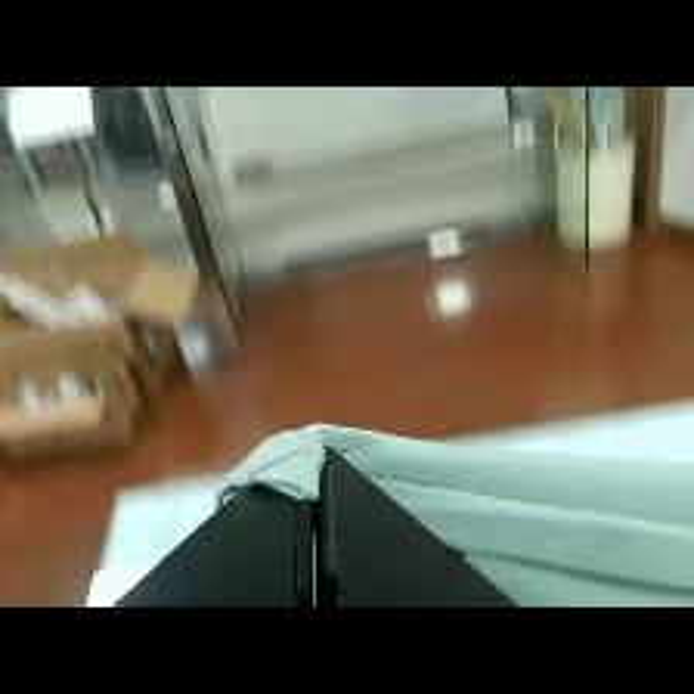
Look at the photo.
Query: Depth estimate for point x=472, y=156, please. I need it in m. Number only.
Result: 2.28
Query: Depth estimate for point x=395, y=249, please. I need it in m. Number only.
Result: 2.38
Query: Depth estimate for point x=410, y=137, please. I need it in m. Number only.
Result: 2.22
